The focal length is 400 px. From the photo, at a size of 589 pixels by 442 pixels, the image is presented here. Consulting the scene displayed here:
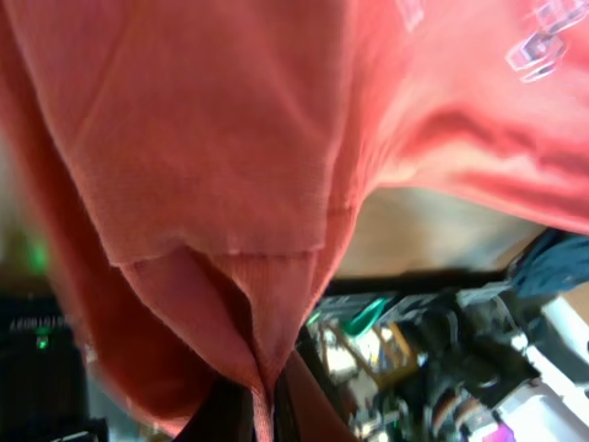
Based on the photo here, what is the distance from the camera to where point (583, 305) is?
0.934 meters

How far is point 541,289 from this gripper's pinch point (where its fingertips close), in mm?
721

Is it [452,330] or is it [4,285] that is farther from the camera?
[452,330]

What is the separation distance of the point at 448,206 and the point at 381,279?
138mm

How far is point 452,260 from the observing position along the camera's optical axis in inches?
22.43

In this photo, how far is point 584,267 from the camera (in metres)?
0.651

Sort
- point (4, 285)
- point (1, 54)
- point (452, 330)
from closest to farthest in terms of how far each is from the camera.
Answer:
point (1, 54) < point (4, 285) < point (452, 330)

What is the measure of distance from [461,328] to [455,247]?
0.112 m

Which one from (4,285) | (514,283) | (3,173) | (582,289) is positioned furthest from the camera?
(582,289)

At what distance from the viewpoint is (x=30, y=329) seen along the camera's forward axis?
263mm

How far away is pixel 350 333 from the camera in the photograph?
0.540 meters

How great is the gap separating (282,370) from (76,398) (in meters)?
0.273

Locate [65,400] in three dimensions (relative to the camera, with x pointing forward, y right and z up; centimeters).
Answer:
(27.1, -16.4, -12.9)

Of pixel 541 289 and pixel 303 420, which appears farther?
pixel 541 289

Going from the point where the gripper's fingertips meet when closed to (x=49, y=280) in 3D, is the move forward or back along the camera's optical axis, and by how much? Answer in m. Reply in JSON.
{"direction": "forward", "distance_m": 0.178}

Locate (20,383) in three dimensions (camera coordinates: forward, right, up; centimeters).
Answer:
(25.8, -18.9, -11.2)

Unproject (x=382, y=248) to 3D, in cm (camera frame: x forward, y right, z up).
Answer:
(44.5, 9.5, -3.0)

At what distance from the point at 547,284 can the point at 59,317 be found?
70.3 centimetres

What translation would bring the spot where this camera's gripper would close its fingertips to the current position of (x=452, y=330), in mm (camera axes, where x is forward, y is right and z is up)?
(459, 220, -115)

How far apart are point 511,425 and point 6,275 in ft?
1.804

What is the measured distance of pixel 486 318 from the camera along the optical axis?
596mm

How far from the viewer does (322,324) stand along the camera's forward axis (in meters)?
0.499

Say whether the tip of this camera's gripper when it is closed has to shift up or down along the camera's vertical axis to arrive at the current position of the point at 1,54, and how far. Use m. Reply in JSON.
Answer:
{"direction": "up", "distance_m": 0.098}

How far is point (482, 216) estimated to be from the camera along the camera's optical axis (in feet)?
1.594

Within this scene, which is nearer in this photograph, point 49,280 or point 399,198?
point 49,280

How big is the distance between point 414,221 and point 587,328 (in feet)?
2.536

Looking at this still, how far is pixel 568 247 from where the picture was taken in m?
0.603
